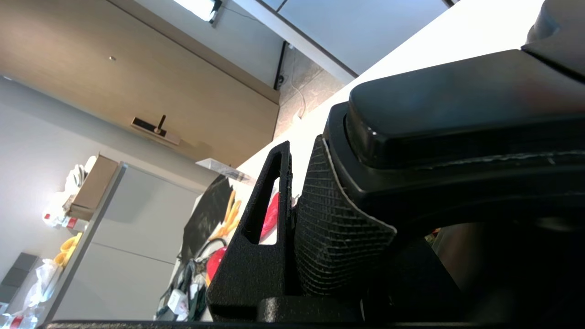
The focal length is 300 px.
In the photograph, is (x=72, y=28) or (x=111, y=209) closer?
(x=111, y=209)

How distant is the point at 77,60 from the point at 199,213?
186.8 cm

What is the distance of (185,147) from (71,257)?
3.610ft

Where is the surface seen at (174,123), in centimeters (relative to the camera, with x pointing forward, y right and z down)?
(239.6, -96.7, -37.2)

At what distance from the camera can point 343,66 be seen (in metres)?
1.966

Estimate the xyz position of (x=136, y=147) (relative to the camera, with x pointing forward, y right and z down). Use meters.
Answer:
(2.251, -1.202, -0.168)

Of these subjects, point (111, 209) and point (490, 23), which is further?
point (111, 209)

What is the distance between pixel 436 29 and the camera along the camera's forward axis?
0.446 metres

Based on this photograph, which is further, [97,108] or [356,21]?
[97,108]

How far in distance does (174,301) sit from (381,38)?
1.713 metres

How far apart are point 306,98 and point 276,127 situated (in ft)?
1.566

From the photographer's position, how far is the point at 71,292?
5.064 ft

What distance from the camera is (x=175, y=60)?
2592 mm

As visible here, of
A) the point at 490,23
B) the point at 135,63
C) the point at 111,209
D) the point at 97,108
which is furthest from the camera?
the point at 135,63

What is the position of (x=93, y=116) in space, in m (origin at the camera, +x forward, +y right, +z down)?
(2.142, -1.462, -0.389)

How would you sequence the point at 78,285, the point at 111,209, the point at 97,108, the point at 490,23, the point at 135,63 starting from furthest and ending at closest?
1. the point at 135,63
2. the point at 97,108
3. the point at 111,209
4. the point at 78,285
5. the point at 490,23

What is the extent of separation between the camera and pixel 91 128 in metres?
2.109

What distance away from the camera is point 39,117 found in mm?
1945

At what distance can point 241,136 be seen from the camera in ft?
9.088

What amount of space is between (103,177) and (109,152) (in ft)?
1.405

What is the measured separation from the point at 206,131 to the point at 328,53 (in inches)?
49.50

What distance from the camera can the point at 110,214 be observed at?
177.6 centimetres

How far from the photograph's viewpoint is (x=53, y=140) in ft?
6.398
